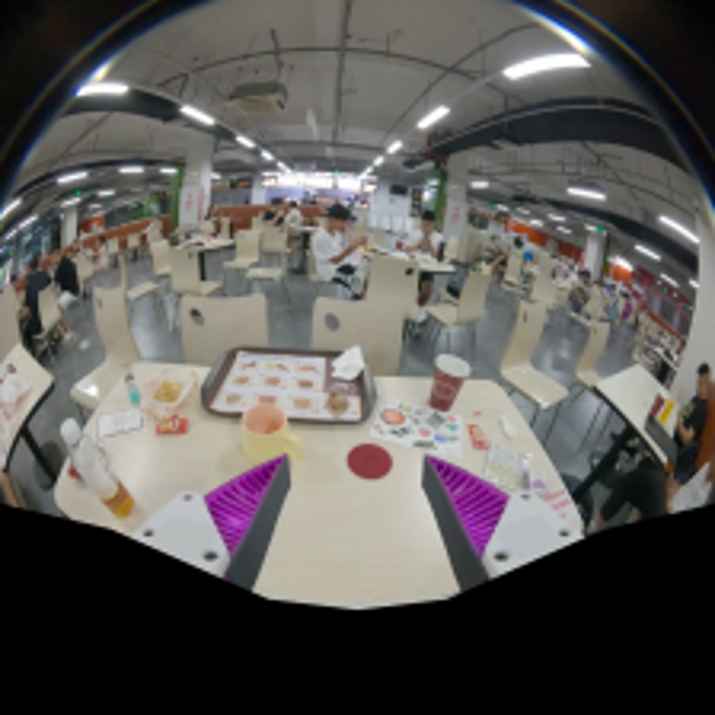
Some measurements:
Can you tell if pixel (x=451, y=129) is closer to the camera than pixel (x=442, y=244)? Write 1 for yes and 0 for no.
0

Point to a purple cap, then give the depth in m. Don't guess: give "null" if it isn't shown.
null

Locate a small red round coaster with one point. Don't guess: give "null" if it isn't shown.
(x=368, y=461)

Compute the depth of pixel (x=352, y=279) in camera coordinates. Measure in m.
Approximately 2.59 meters

How far is the dark red cup at (x=448, y=381) from where the picture was taken (m)? Don't guess: give "null" if it isn't shown.
Approximately 0.62 meters

For this image, is the cream table at (x=336, y=528) less than 0.3 meters away from the camera? Write 1 for yes and 0 for no. Don't guess: give "null" if it isn't shown.
0

